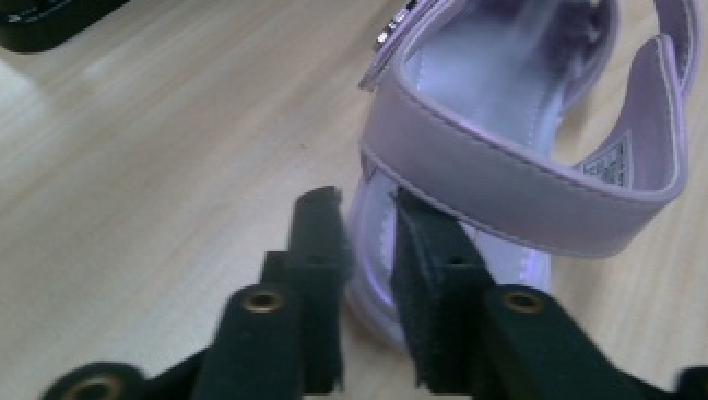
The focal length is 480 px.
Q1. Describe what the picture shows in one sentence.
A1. A dark two-fingered gripper reaches toward the front of a light purple strapped sandal on a pale wood-grain surface, with part of a black object in the upper left corner.

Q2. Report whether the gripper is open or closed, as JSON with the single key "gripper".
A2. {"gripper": "open"}

Q3. How far into the scene is the spot at (588, 311), counting from the camera?
A3. 0.137 m

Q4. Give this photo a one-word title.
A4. Sandal

